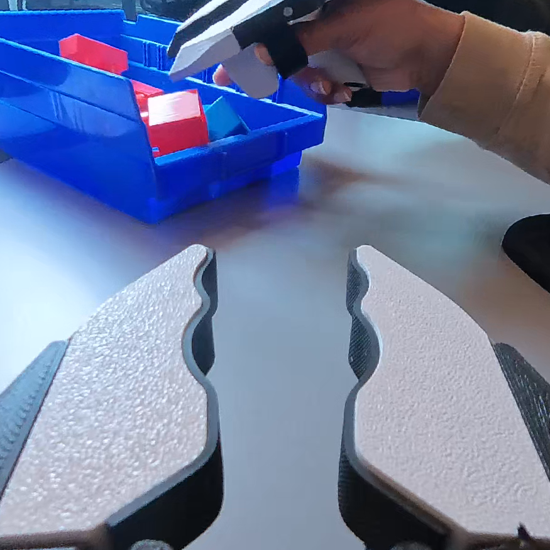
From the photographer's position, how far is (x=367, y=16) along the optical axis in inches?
13.54

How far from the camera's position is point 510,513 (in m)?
0.064

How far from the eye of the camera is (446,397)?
81 mm

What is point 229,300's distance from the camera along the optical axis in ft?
0.981

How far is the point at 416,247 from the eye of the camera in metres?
0.377

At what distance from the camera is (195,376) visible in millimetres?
87
